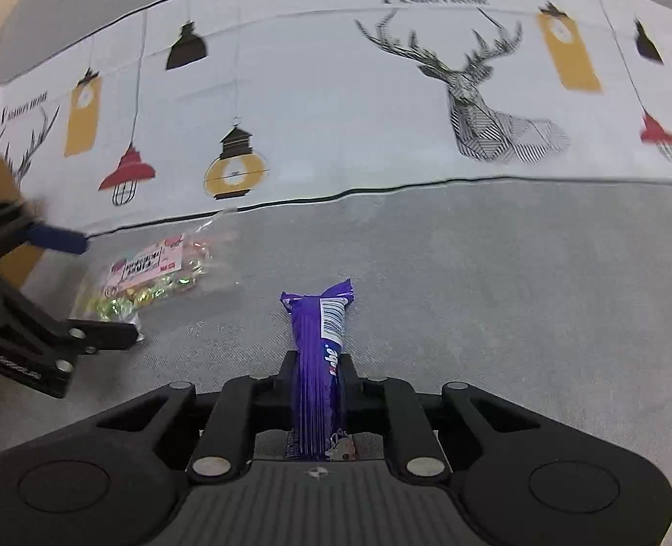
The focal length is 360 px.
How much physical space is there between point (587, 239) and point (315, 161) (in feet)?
0.774

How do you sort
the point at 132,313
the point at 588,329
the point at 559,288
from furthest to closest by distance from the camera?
the point at 132,313, the point at 559,288, the point at 588,329

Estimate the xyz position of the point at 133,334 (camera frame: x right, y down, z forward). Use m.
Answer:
(-0.121, 0.037, 0.193)

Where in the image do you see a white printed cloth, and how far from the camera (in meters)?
[322,95], 0.326 meters

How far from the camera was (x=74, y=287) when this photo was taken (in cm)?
27.1

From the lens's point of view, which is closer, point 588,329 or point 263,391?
point 263,391

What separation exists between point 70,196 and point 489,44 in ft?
1.711

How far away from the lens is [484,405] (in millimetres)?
81

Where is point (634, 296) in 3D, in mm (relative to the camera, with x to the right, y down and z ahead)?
(191, 14, 174)

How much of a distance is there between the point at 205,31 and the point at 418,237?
346 millimetres

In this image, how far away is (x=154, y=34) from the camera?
13.68 inches

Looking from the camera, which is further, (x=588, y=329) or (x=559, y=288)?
(x=559, y=288)

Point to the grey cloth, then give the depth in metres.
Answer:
[492,290], 0.201 metres

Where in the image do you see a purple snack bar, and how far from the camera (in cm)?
[319,363], 13.2 cm

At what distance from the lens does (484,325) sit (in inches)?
7.30

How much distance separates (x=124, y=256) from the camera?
0.287 metres

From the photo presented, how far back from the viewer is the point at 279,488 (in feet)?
0.168

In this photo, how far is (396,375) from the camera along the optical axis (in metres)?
0.174

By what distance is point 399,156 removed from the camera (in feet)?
1.010

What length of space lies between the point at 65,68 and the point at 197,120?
29.7 cm
